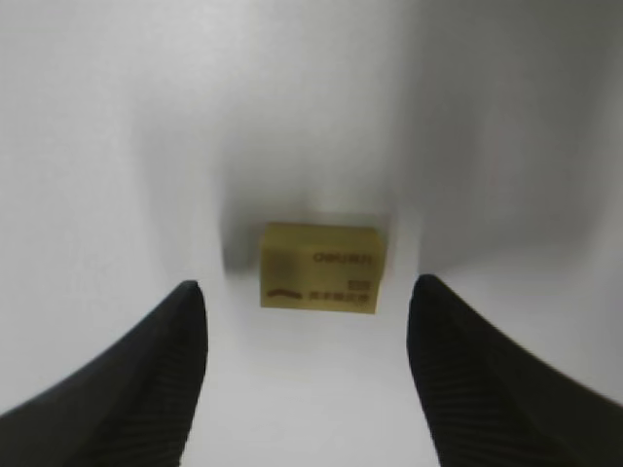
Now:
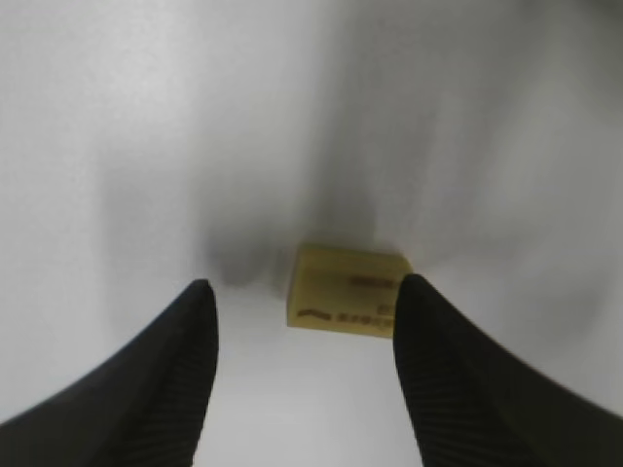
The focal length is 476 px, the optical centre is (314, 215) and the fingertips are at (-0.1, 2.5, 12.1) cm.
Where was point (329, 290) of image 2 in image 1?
[293, 269]
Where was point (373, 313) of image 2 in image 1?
[345, 289]
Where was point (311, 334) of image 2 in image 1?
[283, 312]
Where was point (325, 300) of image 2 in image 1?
[294, 279]
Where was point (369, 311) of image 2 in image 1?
[341, 288]
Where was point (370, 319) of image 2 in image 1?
[343, 295]
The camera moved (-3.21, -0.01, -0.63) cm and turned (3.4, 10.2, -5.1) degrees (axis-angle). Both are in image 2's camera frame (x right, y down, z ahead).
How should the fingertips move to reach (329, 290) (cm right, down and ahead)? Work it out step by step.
Match in image 1: (293, 269)
Lens distortion: small
Corrected for the turn = (293, 269) rotated by (-3.4, -10.2, 5.1) degrees = (200, 294)
Parallax in x = 200 - 329 = -129 px
Pixels from centre = 200 - 314 = -114 px
Depth = (focal length * move right - pixels from centre * move ahead) / parallax = (476 * (-3.21) - (-114) * (-0.63)) / (-129) = (-1527.96 - 71.82) / (-129) = -1599.78 / (-129) = 12.4 cm
Right of the camera = (x - centre x) * depth / focal length = (329 - 314) * 12.4 / 476 = 0.4 cm
Down from the camera = (y - centre y) * depth / focal length = (290 - 215) * 12.4 / 476 = 2.0 cm
Offset = (right, down, depth) - fingertips = (0.4, 2.0, 12.4) - (-0.1, 2.5, 12.1) = (0.5, -0.5, 0.3) cm
Is that point where the fingertips would close? maybe
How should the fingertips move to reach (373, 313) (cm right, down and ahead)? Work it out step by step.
Match in image 1: (345, 289)
Lens distortion: small
Corrected for the turn = (345, 289) rotated by (-3.4, -10.2, 5.1) degrees = (252, 317)
Parallax in x = 252 - 373 = -121 px
Pixels from centre = 252 - 314 = -62 px
Depth = (focal length * move right - pixels from centre * move ahead) / parallax = (476 * (-3.21) - (-62) * (-0.63)) / (-121) = (-1527.96 - 39.06) / (-121) = -1567.02 / (-121) = 13.0 cm
Right of the camera = (x - centre x) * depth / focal length = (373 - 314) * 13.0 / 476 = 1.6 cm
Down from the camera = (y - centre y) * depth / focal length = (313 - 215) * 13.0 / 476 = 2.7 cm
Offset = (right, down, depth) - fingertips = (1.6, 2.7, 13.0) - (-0.1, 2.5, 12.1) = (1.7, 0.2, 0.9) cm
Is that point where the fingertips would close? maybe
